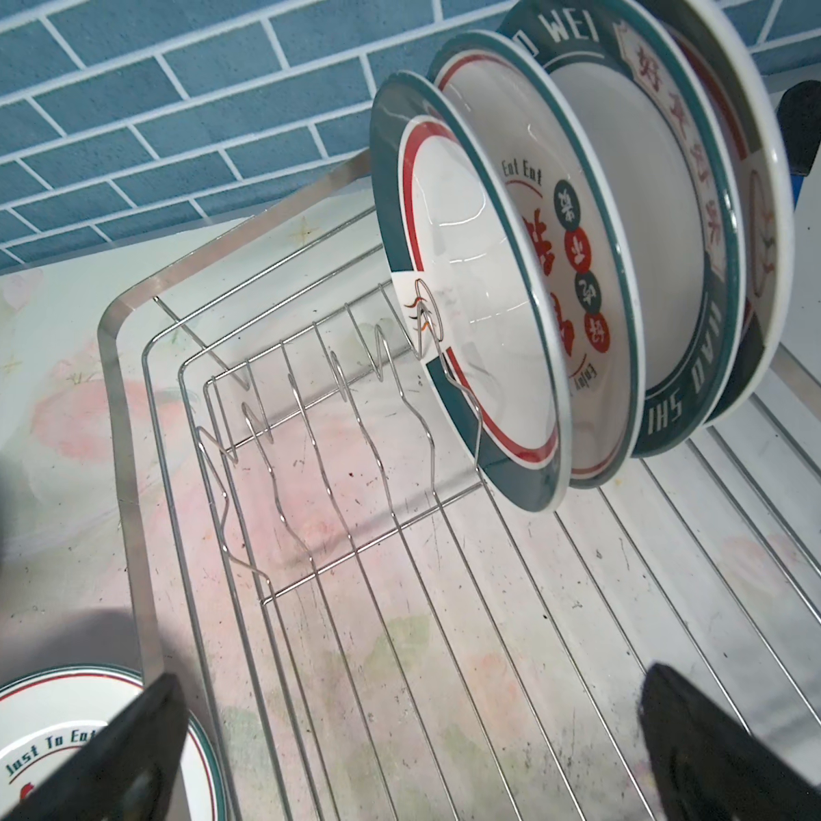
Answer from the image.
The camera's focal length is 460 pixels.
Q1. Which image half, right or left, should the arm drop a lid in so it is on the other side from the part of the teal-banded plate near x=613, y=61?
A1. left

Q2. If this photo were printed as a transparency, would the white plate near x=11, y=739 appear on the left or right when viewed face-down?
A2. right

